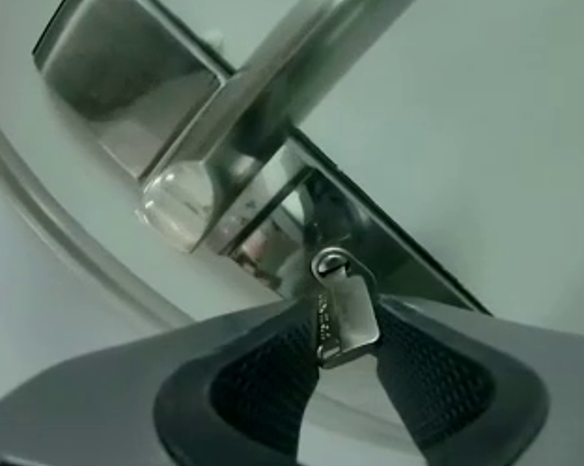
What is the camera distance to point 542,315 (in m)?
0.17

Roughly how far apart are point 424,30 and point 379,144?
57mm

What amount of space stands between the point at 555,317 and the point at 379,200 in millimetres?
194

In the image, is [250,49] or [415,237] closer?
[250,49]

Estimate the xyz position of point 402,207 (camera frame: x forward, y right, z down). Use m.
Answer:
(0.133, 0.054, -0.011)

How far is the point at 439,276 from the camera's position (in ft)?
0.47

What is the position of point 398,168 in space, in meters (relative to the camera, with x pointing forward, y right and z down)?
(0.124, 0.050, -0.029)

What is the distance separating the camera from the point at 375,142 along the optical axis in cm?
11.9

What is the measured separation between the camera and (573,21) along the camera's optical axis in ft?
0.25

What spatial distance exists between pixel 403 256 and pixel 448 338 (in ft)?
0.23

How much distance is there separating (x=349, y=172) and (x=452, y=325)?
0.08m

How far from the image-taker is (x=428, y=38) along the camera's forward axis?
0.10m

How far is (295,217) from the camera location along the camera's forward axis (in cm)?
12.5

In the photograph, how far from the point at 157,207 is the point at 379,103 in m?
0.10

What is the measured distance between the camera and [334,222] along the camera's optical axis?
125mm

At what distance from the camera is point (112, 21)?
0.09m

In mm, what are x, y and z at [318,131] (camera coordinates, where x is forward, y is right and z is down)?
(117, 11, -44)

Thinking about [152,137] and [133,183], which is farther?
[133,183]

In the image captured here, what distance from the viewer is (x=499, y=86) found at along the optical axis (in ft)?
0.33

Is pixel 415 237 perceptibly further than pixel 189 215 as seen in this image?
Yes

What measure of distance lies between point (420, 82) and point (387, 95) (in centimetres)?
1.7
